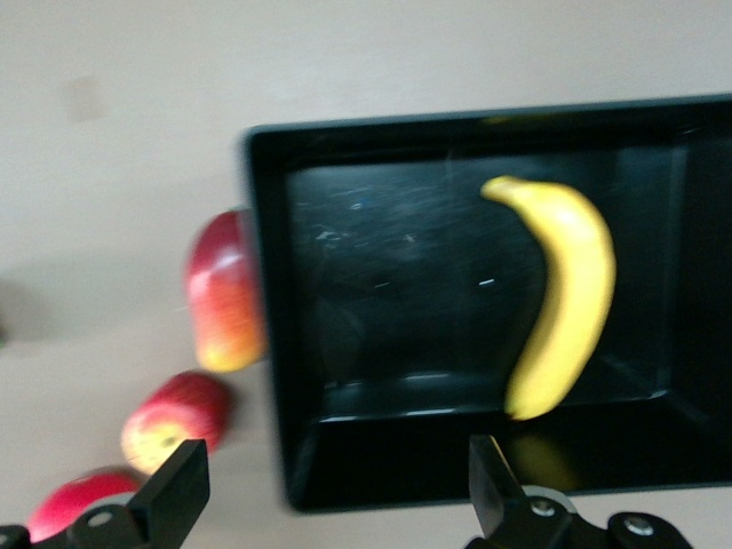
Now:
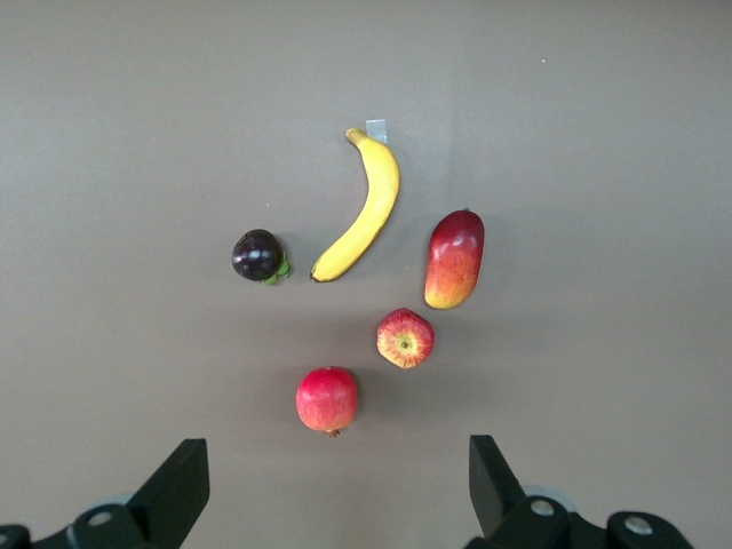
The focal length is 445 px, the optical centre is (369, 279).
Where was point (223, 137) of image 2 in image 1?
out of view
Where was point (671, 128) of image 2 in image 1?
[562, 26]
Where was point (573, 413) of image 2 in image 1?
hidden
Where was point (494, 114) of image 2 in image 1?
[267, 41]
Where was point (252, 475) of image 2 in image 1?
out of view
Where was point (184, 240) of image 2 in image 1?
out of view
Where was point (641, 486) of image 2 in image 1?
out of view
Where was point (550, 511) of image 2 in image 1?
on the gripper
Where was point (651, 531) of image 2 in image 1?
on the gripper
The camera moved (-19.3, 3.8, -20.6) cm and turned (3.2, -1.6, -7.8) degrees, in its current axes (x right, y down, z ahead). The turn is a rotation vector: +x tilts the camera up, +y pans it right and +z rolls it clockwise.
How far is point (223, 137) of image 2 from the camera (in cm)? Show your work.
Same point in image 1: out of view, so can't triangulate
Depth by eye ≈ 55.0 cm
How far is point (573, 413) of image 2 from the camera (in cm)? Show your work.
Same point in image 1: hidden, so can't triangulate
Depth by eye ≈ 58.1 cm
